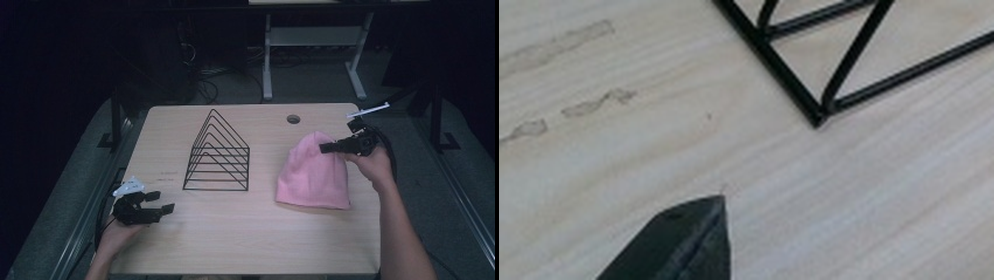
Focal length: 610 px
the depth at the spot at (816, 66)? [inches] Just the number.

7.3

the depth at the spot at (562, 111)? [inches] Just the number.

6.9

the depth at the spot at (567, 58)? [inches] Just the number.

7.3

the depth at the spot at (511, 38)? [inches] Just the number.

7.4

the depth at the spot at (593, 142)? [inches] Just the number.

6.6

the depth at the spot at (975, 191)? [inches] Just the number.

6.2

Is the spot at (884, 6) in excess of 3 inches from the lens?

yep

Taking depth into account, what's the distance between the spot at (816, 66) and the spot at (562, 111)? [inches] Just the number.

2.8

